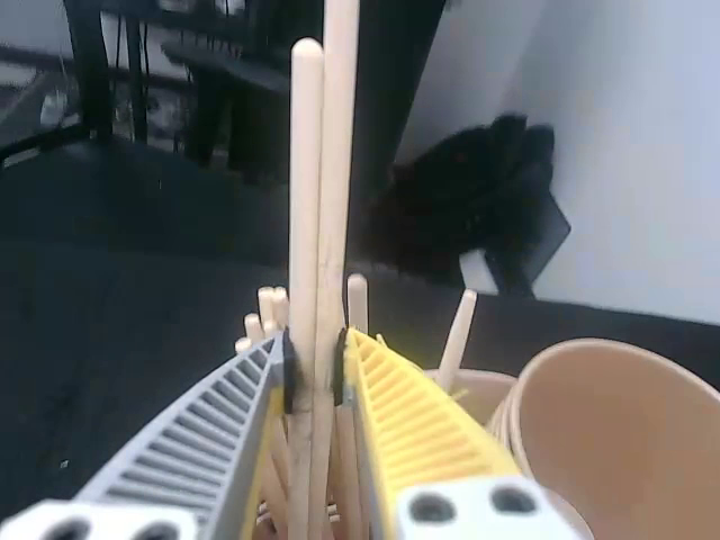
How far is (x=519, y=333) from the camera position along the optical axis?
478 mm

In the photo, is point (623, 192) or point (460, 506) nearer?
point (460, 506)

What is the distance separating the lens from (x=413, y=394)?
10.2cm

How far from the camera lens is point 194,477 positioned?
8.2cm

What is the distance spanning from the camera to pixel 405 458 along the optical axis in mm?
87

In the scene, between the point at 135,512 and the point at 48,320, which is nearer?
the point at 135,512

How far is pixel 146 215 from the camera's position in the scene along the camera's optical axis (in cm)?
74.1

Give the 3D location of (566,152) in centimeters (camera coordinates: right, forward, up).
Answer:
(40.5, 95.0, 20.6)

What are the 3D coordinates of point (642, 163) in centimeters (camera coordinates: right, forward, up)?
(46.6, 81.1, 15.8)

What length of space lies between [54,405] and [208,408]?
274mm

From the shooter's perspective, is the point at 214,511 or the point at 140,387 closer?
the point at 214,511

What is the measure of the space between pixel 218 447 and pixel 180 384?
0.274m

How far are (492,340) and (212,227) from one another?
45.3 cm

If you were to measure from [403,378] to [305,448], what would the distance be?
0.048 metres

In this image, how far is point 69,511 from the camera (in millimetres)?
69

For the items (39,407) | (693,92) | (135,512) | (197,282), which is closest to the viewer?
(135,512)

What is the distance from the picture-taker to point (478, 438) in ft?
0.293

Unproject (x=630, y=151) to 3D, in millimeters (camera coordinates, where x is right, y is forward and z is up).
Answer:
(457, 830, 181)

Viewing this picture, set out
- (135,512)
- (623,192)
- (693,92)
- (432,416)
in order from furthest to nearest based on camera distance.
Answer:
(623,192) > (693,92) > (432,416) > (135,512)

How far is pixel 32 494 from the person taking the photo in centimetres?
27.7

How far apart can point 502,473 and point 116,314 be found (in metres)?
0.350

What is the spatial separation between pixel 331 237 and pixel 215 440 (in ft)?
0.174

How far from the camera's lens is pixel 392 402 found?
0.332 feet
